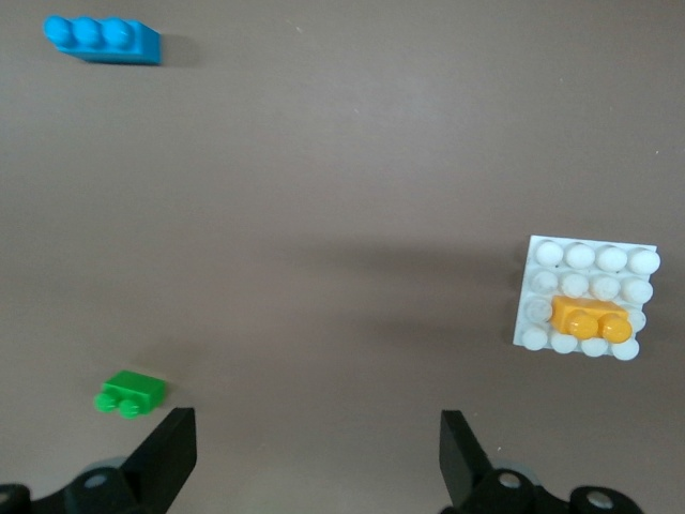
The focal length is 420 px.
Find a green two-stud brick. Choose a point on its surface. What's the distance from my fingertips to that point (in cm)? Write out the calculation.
Where the fingertips would meet: pixel (319, 418), depth: about 16.4 cm
Green two-stud brick: pixel (131, 394), depth: about 51.3 cm
Forward = object depth - fingertip depth = 51.3 - 16.4 = 34.9 cm
Right of the fingertips: about -25.7 cm
Down from the fingertips: about 10.3 cm
Total distance = sqrt(forward^2 + right^2 + down^2) = sqrt(34.9^2 + (-25.7)^2 + 10.3^2) = 44.5 cm
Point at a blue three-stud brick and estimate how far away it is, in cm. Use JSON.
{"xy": [105, 39], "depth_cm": 42.0}
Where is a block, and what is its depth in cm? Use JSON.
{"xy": [589, 321], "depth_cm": 40.7}
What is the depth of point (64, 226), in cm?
51.8
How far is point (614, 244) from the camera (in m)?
0.434
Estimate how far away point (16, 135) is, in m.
0.500
